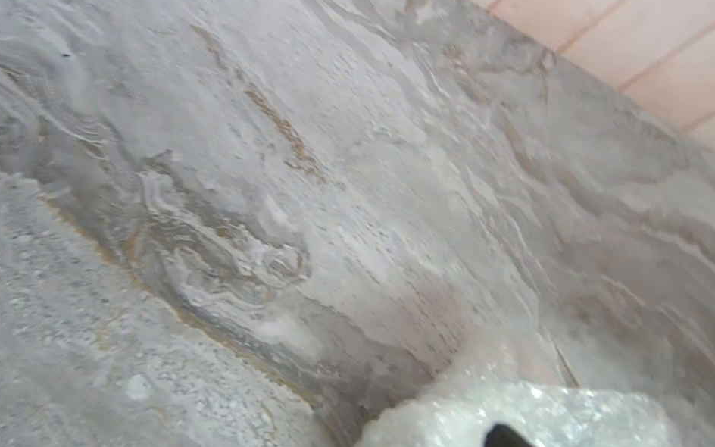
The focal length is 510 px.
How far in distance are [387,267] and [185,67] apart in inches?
6.34

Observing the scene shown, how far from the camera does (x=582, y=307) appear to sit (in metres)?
0.384

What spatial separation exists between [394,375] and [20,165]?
21.5 cm

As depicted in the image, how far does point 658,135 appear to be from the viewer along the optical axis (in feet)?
1.695

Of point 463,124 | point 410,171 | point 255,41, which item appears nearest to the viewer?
point 255,41

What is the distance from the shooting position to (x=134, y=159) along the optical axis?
24.7cm

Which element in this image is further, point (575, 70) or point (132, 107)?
point (575, 70)

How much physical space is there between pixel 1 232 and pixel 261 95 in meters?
0.164

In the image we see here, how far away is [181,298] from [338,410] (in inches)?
3.67

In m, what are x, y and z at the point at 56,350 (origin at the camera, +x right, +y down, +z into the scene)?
(-0.130, 0.052, 0.202)

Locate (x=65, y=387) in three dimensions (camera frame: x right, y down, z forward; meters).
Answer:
(-0.124, 0.066, 0.201)

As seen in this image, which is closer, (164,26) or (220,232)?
(220,232)

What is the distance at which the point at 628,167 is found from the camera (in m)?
0.474

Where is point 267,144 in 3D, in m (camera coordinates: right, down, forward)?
(-0.055, -0.044, 0.296)

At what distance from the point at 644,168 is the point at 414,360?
0.962 ft

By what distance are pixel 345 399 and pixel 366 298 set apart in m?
0.052

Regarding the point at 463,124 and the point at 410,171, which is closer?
the point at 410,171

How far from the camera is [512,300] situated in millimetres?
353

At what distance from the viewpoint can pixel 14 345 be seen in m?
0.194

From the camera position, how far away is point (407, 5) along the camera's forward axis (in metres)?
0.409

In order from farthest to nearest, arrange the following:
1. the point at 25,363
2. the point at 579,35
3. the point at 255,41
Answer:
the point at 579,35 → the point at 255,41 → the point at 25,363

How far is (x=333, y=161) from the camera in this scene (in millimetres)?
317

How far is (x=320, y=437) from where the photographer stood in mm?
257
